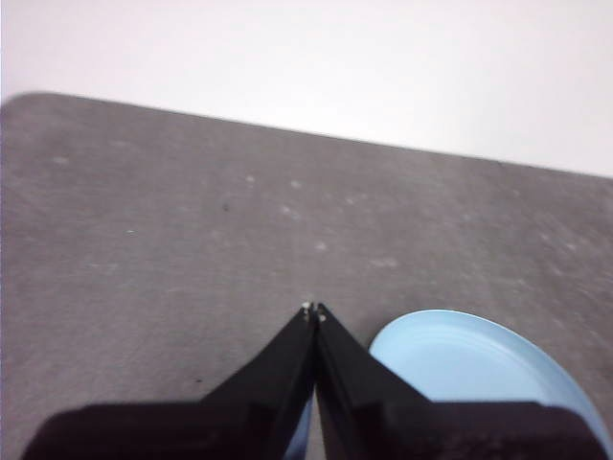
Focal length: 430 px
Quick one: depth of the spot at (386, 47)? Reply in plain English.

The depth is 720 millimetres.

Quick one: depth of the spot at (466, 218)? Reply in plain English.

The depth is 649 millimetres.

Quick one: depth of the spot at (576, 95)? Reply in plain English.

The depth is 801 millimetres.

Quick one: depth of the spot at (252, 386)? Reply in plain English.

The depth is 84 millimetres.

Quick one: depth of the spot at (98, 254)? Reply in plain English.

The depth is 428 millimetres.

